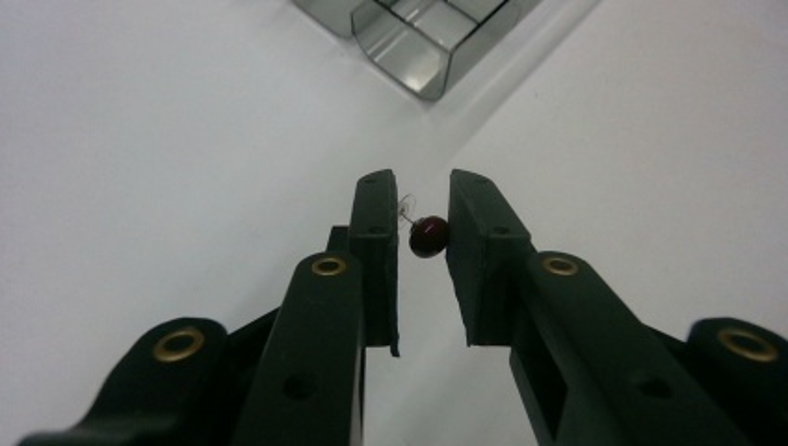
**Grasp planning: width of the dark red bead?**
1.0 cm.

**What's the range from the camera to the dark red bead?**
10.7 cm.

